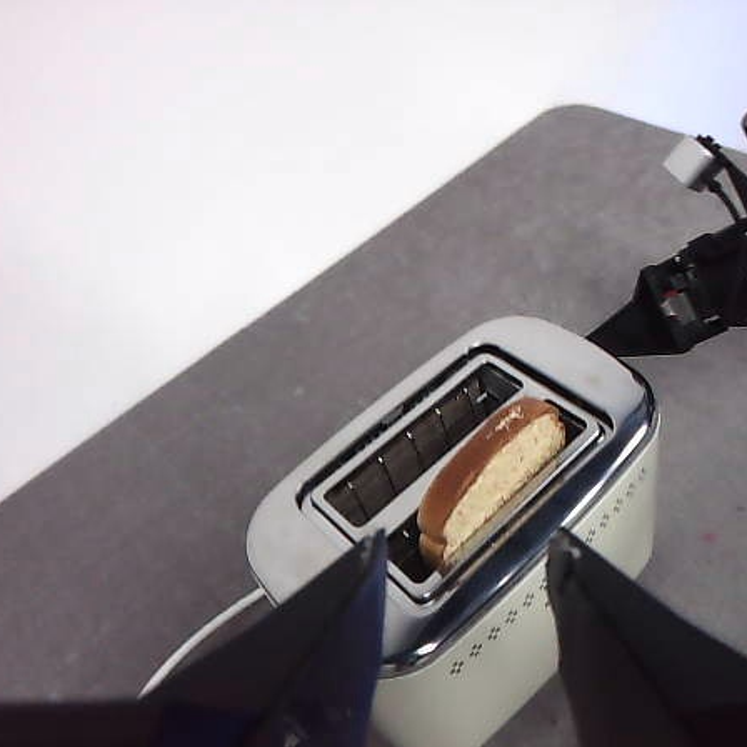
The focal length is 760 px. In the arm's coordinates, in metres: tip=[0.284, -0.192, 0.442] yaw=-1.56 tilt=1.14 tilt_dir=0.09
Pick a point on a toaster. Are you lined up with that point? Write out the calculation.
Toaster: at (469, 637)
Spot straight below the gripper: below the picture
Error right in the picture ≈ -0.048 m
Error up in the picture ≈ 0.124 m
Picture right, in the arm's axes = (cos(yaw), sin(yaw)) = (cos(-1.56), sin(-1.56)) = (0.011, -1.000)
Picture up, in the arm's axes = (-sin(yaw), cos(yaw)) = (1.000, 0.011)
Move = error right × picture right + error up × picture up = -0.048 × (0.011, -1.000) + 0.124 × (1.000, 0.011) = (0.123, 0.049) m
Target = tip + move = (0.284, -0.192) + (0.123, 0.049) = (0.407, -0.143) m
Length of the move = √(0.123² + 0.049²) = 0.132 m
Lined up (within 0.02 m)? 0.132 ≥ 0.02, so no
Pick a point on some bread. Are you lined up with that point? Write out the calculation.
Bread: at (521, 434)
Spot straight below the gripper: below the picture
Error right in the picture ≈ -0.009 m
Error up in the picture ≈ 0.217 m
Picture right, in the arm's axes = (cos(yaw), sin(yaw)) = (cos(-1.56), sin(-1.56)) = (0.011, -1.000)
Picture up, in the arm's axes = (-sin(yaw), cos(yaw)) = (1.000, 0.011)
Move = error right × picture right + error up × picture up = -0.009 × (0.011, -1.000) + 0.217 × (1.000, 0.011) = (0.217, 0.011) m
Target = tip + move = (0.284, -0.192) + (0.217, 0.011) = (0.501, -0.181) m
Length of the move = √(0.217² + 0.011²) = 0.217 m
Lined up (within 0.02 m)? 0.217 ≥ 0.02, so no
